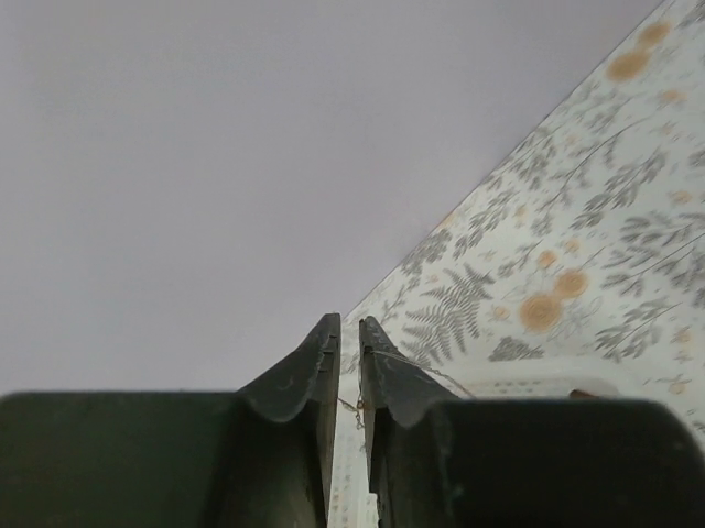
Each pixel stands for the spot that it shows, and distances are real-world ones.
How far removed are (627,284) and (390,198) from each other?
25.7 centimetres

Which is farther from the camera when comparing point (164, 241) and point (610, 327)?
point (164, 241)

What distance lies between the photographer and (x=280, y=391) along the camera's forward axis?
8.1 centimetres

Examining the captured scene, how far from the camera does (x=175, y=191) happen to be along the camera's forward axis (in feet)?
1.319

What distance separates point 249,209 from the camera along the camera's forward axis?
1.459 feet

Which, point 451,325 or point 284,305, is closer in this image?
point 451,325

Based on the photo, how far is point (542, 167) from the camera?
1.616 feet

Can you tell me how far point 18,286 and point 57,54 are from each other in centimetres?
22.4

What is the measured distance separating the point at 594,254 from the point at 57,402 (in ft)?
1.524

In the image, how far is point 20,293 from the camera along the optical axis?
40.7 cm

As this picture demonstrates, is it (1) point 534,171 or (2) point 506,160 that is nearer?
(1) point 534,171

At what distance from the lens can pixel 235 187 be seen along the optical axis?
1.383ft

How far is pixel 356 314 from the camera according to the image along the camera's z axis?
605mm

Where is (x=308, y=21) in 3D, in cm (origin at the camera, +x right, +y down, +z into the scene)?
(-3.7, -20.4, 35.2)

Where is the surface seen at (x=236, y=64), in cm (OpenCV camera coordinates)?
(-9.7, -16.8, 35.2)

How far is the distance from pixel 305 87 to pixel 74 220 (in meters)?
0.240

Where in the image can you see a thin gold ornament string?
(354, 409)

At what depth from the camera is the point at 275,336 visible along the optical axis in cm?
58.7
